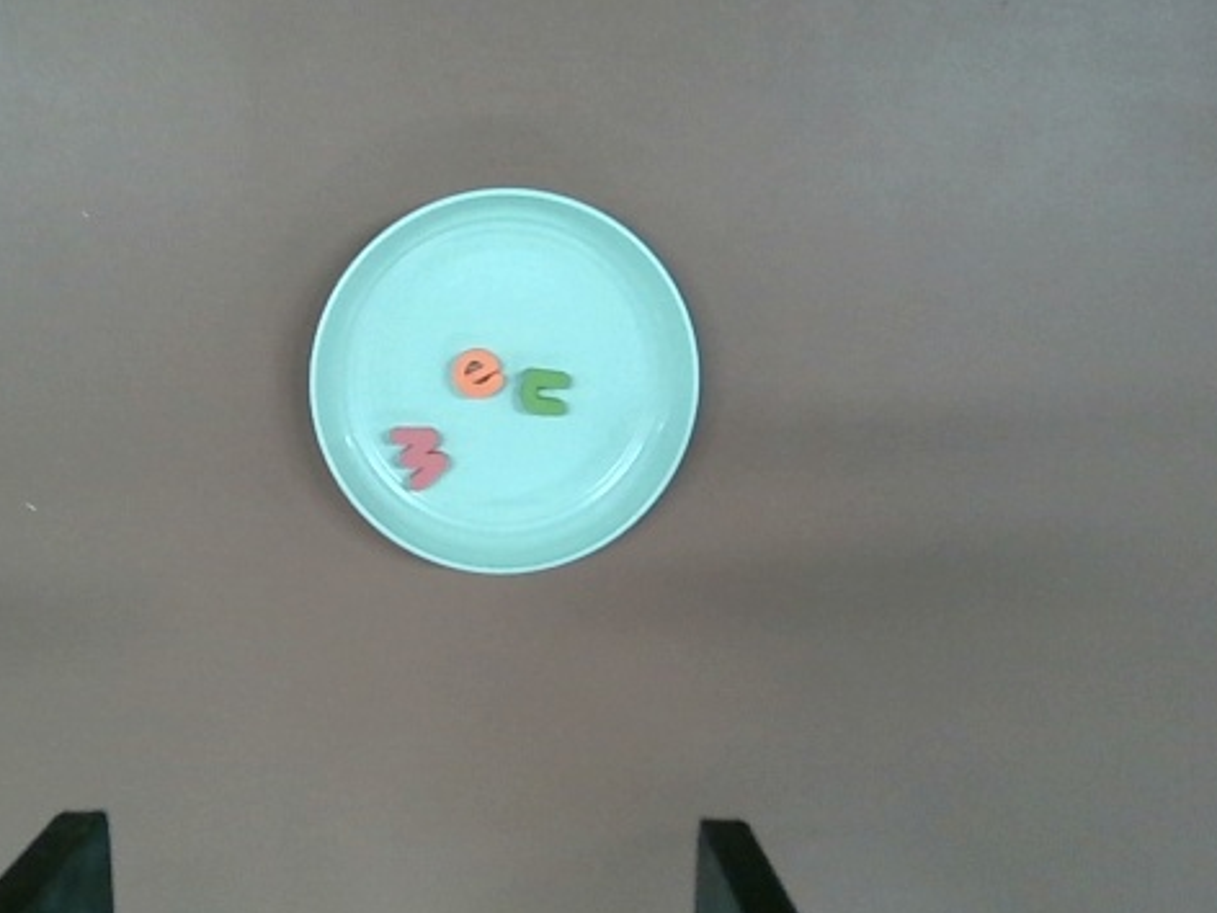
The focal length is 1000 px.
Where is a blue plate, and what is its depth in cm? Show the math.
Position in the image: (532, 279)
Opposite edges: (310, 380), (697, 380)
Size in the image = 697 - 310 = 387 px
Actual size ~ 19.8 cm
Distance from the camera = focal length * actual size / size in the image = 1000 * 19.8 / 387 = 51.2 cm
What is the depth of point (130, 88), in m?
0.490
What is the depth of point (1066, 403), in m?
0.546
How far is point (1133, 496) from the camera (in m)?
0.561
